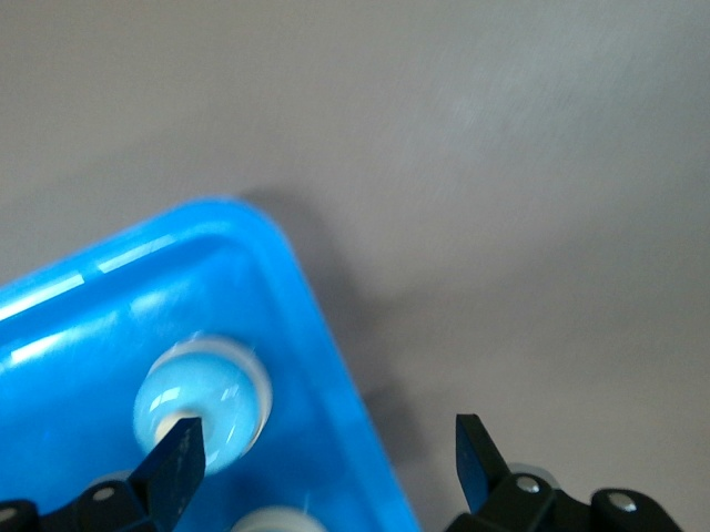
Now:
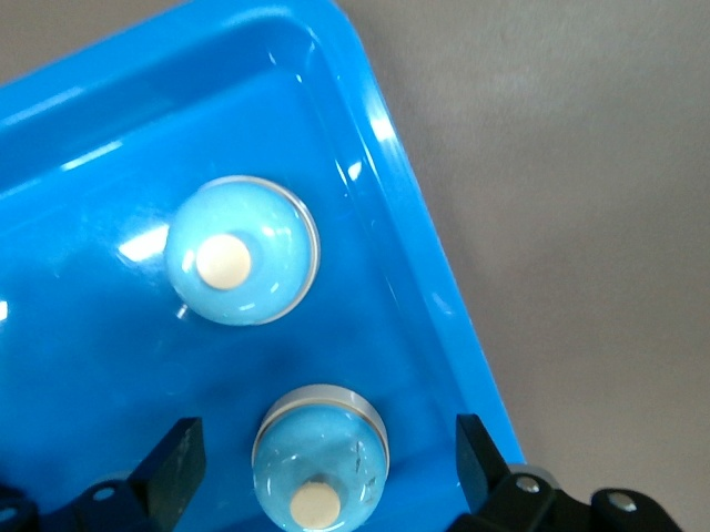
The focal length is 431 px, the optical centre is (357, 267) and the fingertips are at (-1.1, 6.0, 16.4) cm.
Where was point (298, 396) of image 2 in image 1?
[261, 518]
